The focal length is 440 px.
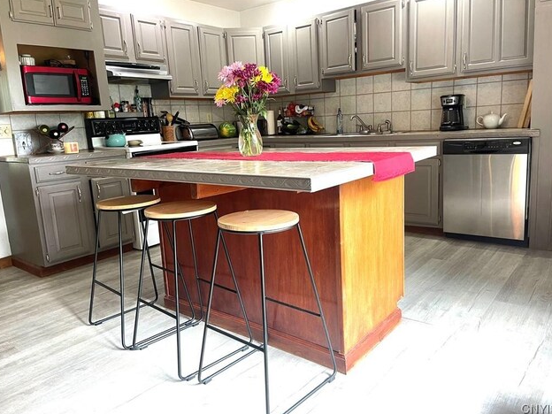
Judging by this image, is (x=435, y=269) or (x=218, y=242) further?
(x=435, y=269)

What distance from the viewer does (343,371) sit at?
1.93 metres

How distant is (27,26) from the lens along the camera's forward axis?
11.1ft

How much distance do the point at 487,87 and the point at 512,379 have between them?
9.98ft

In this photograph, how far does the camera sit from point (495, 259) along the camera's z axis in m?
3.31

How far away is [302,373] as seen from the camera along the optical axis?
1960 millimetres

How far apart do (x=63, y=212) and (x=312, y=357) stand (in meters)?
2.47

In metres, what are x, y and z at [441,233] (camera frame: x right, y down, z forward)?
(1.54, 0.24, 4.04)

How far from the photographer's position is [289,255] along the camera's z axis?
2054 millimetres

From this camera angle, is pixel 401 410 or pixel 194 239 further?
pixel 194 239

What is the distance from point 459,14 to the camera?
3758 millimetres

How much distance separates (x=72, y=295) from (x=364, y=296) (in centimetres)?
214

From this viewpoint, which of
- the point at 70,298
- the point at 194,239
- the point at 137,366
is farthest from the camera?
the point at 70,298

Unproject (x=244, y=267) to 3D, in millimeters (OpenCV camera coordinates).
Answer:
(-165, 318, 2290)

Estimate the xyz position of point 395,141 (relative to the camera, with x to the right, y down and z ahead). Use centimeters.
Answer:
(111, -60, 405)

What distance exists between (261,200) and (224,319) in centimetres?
77

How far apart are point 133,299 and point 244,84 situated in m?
1.62

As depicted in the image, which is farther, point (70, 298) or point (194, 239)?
point (70, 298)

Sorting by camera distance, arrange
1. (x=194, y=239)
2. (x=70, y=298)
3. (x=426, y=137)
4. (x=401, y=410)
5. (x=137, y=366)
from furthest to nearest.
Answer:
(x=426, y=137)
(x=70, y=298)
(x=194, y=239)
(x=137, y=366)
(x=401, y=410)

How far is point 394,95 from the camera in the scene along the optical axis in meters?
4.61

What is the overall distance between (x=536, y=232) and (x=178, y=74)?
3.74 m

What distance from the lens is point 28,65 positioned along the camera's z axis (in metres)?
3.49

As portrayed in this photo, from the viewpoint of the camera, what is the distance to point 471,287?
2.82 meters
